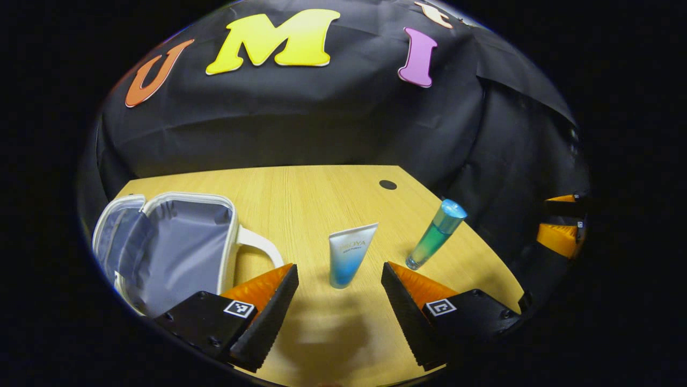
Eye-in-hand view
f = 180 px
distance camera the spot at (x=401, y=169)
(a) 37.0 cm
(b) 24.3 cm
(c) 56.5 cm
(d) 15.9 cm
c
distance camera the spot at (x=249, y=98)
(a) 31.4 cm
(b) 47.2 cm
a
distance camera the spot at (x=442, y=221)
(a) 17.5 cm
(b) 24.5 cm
a
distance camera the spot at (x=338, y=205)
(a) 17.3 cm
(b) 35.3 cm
b
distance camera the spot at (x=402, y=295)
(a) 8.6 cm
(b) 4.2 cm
a
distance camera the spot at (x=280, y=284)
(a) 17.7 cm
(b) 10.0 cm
b
